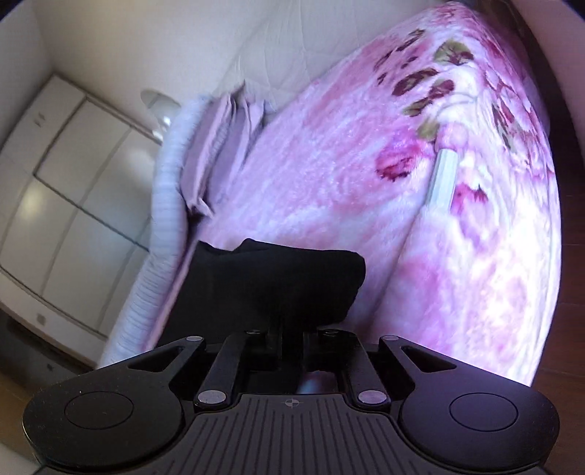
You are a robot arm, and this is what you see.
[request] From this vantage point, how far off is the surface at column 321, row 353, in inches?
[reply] About 3.4 inches.
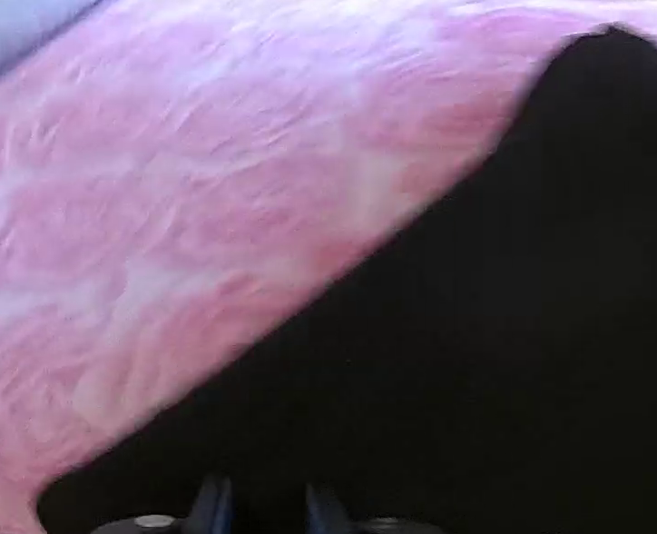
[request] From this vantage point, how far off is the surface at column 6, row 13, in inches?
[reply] About 24.1 inches.
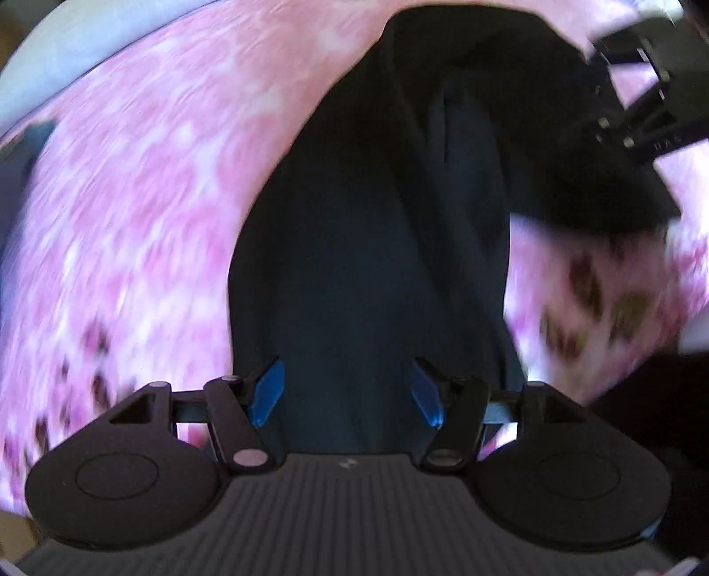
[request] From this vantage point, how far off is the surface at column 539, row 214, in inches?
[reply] About 9.9 inches.
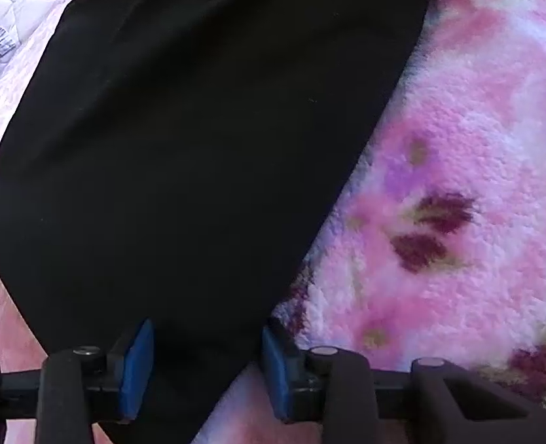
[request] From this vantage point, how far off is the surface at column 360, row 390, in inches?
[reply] About 3.4 inches.
